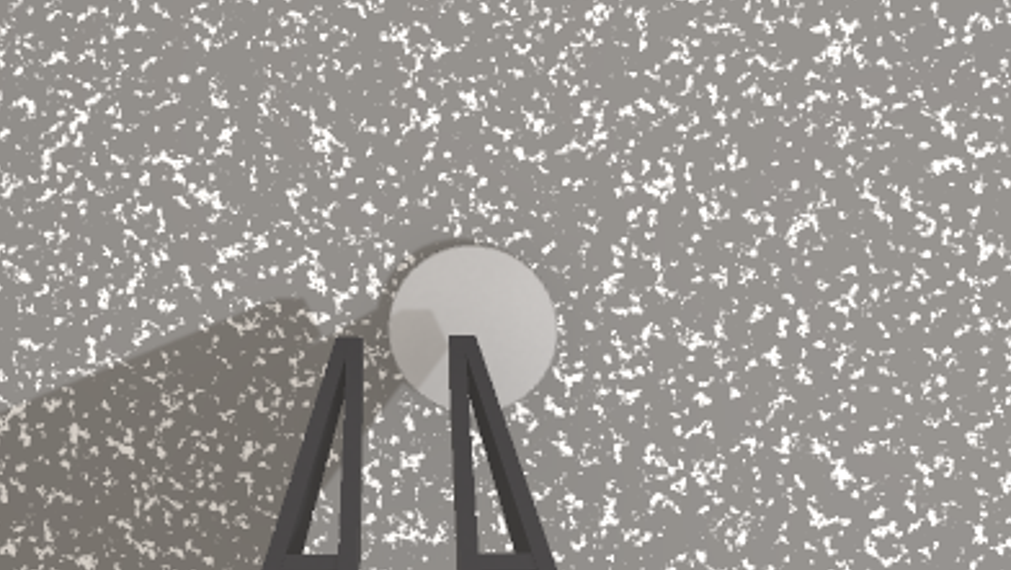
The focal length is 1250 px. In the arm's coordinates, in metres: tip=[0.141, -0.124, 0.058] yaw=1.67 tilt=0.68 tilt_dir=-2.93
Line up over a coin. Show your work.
Coin: at (478, 308)
Going straight down, the gripper lands at: (410, 340)
Gap right in the image ~ 0.007 m
Gap up in the image ~ 0.003 m
Image right, in the arm's axes = (cos(yaw), sin(yaw)) = (cos(1.67), sin(1.67)) = (-0.099, 0.995)
Image up, in the arm's axes = (-sin(yaw), cos(yaw)) = (-0.995, -0.099)
Move = gap right * image right + gap up * image up = 0.007 * (-0.099, 0.995) + 0.003 * (-0.995, -0.099) = (-0.004, 0.007) m
Goal = tip + move = (0.141, -0.124) + (-0.004, 0.007) = (0.137, -0.117) m
Distance to move = sqrt((-0.004)**2 + 0.007**2) = 0.008 m
Already lined up (within 0.02 m)? 0.008 < 0.02, so yes
